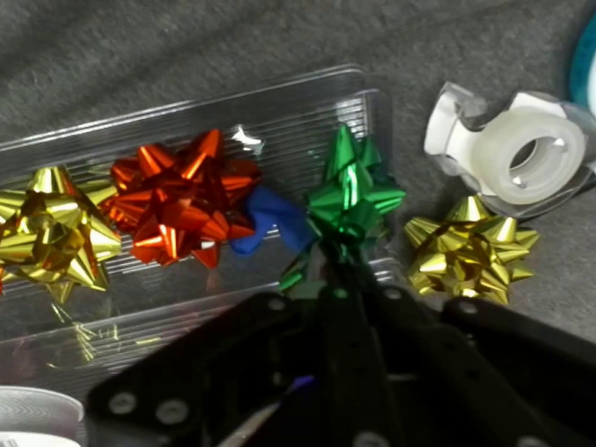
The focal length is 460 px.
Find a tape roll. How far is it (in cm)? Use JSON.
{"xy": [524, 184], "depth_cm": 21.7}
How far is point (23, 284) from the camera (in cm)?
23.6
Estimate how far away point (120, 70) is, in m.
0.192
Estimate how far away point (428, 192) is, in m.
0.237
